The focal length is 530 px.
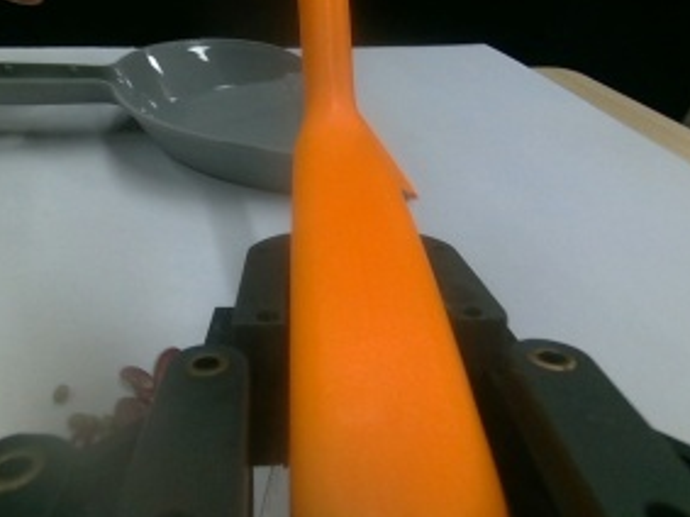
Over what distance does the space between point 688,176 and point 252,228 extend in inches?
10.10

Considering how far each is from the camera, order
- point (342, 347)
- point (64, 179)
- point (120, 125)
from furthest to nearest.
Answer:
point (120, 125)
point (64, 179)
point (342, 347)

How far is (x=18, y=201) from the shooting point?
0.760 feet

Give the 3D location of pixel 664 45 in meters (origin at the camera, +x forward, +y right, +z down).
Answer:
(1.098, 0.632, -0.426)

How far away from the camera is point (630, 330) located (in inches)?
8.10

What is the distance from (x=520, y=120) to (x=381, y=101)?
0.095 metres

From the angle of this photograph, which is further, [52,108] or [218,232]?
[52,108]

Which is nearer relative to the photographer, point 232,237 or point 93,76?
point 232,237

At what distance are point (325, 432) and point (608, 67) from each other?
1250 mm

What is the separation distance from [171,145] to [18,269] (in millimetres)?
93

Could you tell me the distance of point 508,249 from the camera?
0.241 metres

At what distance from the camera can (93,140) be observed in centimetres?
28.5

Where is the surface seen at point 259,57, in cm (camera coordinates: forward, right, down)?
(37.2, -6.1, -14.4)

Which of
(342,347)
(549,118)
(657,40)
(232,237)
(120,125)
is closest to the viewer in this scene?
(342,347)

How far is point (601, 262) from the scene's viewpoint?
0.240 m

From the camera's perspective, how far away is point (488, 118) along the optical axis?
36.9cm

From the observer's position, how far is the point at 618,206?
28.5 centimetres

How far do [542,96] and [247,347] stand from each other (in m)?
0.399

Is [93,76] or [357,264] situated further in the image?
[93,76]

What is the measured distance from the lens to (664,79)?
3.728 feet

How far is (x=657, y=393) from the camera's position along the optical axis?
0.597 feet

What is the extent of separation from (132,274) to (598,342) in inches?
6.88

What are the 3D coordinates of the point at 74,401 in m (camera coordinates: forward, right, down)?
(0.151, -0.080, 0.042)
